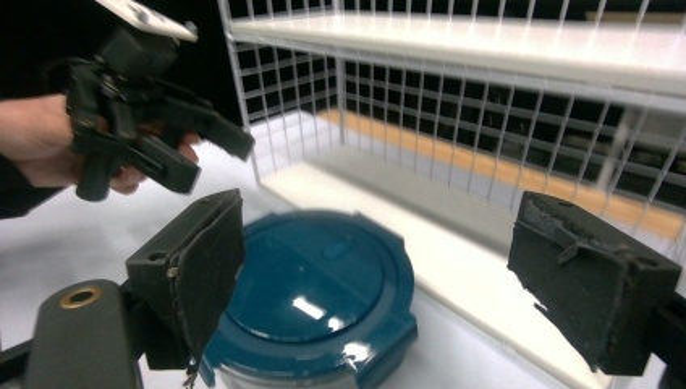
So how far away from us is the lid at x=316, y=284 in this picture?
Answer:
About 223 mm.
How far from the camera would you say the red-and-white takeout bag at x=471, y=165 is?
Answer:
This photo doesn't show any red-and-white takeout bag.
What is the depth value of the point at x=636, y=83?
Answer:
About 154 mm.
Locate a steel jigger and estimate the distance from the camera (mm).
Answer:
The camera can't see the steel jigger from here.
